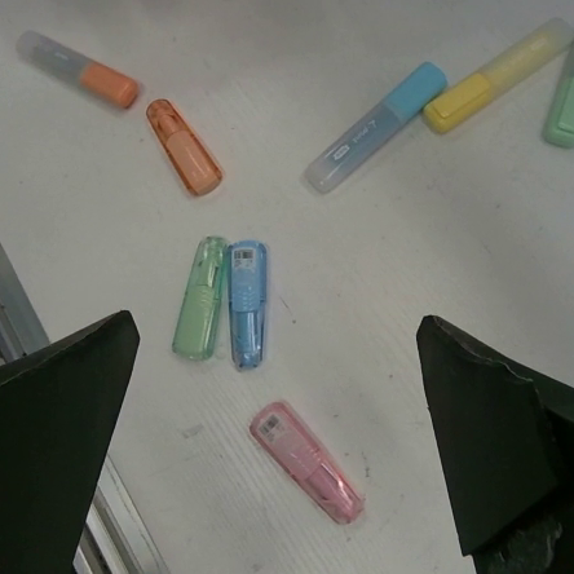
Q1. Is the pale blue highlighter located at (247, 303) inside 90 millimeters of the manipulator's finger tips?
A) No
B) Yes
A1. A

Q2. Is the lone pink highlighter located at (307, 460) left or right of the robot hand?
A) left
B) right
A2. B

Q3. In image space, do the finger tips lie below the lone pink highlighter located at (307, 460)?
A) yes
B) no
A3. B

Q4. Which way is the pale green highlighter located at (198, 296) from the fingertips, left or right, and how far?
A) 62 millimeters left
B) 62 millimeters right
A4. A

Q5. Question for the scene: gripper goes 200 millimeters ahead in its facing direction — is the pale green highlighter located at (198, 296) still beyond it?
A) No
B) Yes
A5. A

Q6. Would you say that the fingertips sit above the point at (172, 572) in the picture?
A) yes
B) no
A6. A

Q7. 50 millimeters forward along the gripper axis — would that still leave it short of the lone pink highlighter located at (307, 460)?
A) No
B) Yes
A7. A

